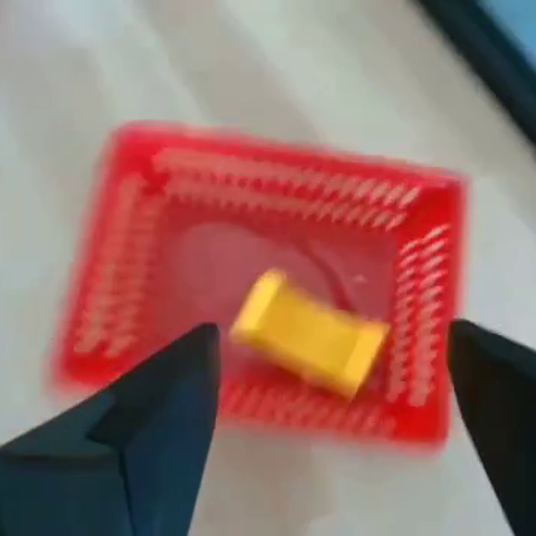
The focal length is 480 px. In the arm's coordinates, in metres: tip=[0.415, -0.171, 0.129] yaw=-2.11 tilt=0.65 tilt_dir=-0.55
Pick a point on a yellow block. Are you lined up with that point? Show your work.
Yellow block: pixel (307, 335)
Spot straight below the gripper: (305, 379)
Error right in the image: about 0.001 m
Error up in the image: about 0.018 m
Image right, in the arm's axes = (cos(yaw), sin(yaw)) = (cos(-2.11), sin(-2.11)) = (-0.513, -0.858)
Image up, in the arm's axes = (-sin(yaw), cos(yaw)) = (0.858, -0.513)
Move = error right * image right + error up * image up = 0.001 * (-0.513, -0.858) + 0.018 * (0.858, -0.513) = (0.015, -0.010) m
New position = tip + move = (0.415, -0.171) + (0.015, -0.010) = (0.430, -0.181) m
Length of the move = sqrt(0.015^2 + (-0.010)^2) = 0.018 m
Lined up (within 0.02 m)? 0.018 < 0.02, so yes
